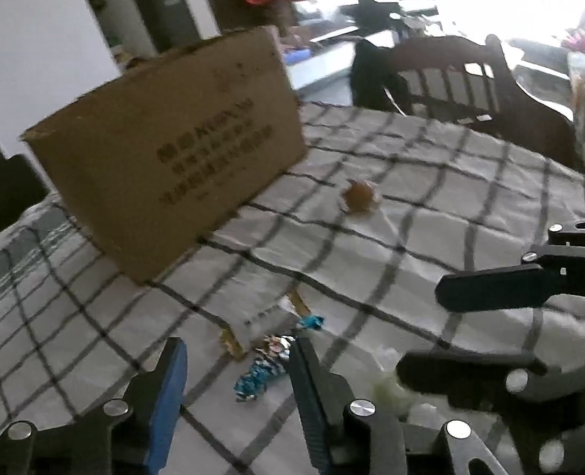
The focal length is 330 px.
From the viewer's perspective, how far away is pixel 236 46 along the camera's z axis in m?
0.240

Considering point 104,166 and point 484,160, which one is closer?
point 104,166

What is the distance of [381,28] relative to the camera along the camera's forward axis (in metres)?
2.969

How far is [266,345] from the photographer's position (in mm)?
179

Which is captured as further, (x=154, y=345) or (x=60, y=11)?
(x=60, y=11)

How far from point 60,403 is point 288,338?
176 millimetres

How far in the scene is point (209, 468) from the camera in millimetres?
138

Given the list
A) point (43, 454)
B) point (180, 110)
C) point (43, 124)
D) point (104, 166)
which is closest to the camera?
point (43, 454)

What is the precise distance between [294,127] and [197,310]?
0.206 meters

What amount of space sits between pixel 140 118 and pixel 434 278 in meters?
0.224

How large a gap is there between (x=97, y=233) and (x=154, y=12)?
3.358m

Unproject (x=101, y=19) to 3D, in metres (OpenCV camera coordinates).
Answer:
(-2.136, -2.745, 2.879)

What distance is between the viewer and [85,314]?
24.0 centimetres

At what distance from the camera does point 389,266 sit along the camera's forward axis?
0.219 metres

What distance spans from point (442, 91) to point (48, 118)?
63.1 cm

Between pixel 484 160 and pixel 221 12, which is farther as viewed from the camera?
pixel 221 12

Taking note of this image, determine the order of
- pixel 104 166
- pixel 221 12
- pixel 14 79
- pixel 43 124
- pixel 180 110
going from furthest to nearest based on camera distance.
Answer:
pixel 221 12, pixel 14 79, pixel 43 124, pixel 180 110, pixel 104 166

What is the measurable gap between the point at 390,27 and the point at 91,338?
3.813 m

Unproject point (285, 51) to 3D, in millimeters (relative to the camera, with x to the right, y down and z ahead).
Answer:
(-1, -1391, 2204)

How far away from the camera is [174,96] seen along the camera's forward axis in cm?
21.5

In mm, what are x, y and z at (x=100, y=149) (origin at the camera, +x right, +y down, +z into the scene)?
(-124, -61, 187)

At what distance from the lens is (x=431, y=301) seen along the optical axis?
0.191m

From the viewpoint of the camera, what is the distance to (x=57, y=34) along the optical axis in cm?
86.9
